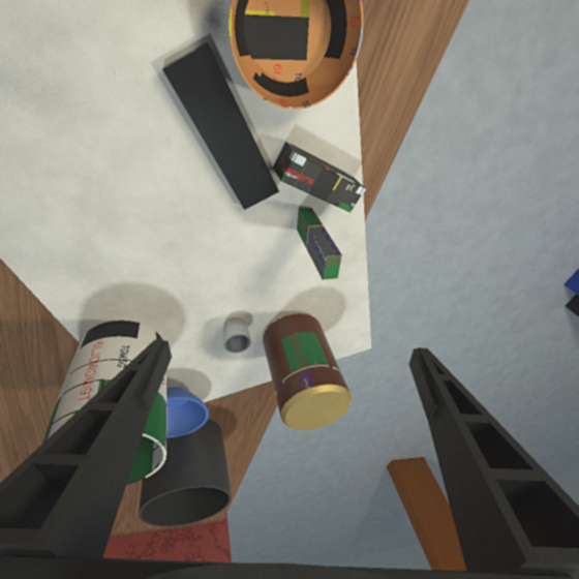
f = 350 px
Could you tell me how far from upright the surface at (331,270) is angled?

90°

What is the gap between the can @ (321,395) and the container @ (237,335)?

0.8 in

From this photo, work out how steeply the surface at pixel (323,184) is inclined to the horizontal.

0°

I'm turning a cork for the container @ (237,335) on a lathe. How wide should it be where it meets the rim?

1.0 in

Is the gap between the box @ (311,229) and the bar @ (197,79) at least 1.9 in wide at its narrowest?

No

